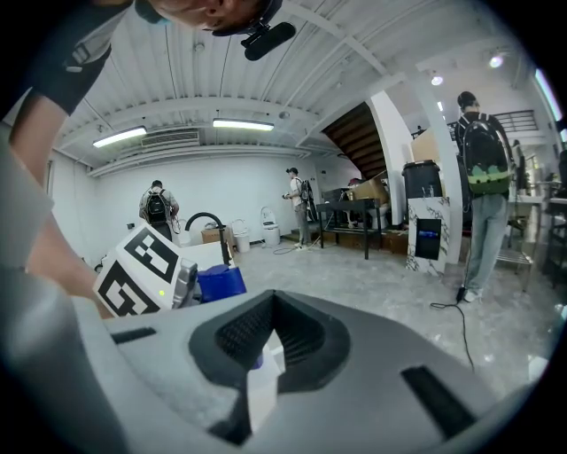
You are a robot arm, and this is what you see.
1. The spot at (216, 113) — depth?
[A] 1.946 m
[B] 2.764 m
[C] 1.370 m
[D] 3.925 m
[A]
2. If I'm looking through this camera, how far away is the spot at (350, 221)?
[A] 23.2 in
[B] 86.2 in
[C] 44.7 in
[B]
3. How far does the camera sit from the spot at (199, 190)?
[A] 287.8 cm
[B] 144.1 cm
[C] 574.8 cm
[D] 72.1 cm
[A]
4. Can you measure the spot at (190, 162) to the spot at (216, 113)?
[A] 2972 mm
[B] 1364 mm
[B]
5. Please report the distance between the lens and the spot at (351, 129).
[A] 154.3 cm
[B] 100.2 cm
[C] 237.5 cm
[C]
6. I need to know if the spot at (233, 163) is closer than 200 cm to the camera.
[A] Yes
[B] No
[B]
